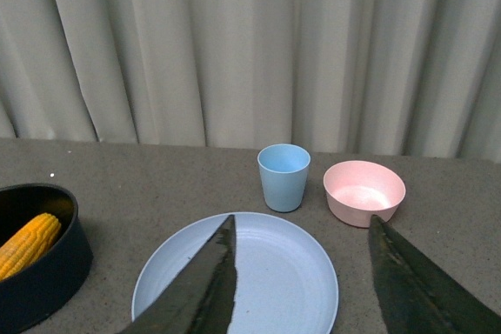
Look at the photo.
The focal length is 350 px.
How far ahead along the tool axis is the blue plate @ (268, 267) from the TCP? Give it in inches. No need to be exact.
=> 9 in.
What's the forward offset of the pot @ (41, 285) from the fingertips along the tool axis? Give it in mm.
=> 161 mm.
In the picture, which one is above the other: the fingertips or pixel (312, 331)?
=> The fingertips.
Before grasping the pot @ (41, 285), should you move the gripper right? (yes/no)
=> No.
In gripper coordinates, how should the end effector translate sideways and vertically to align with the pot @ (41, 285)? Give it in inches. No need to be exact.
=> 10 in to the left / 9 in down.
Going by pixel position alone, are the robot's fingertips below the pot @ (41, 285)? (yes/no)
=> No.
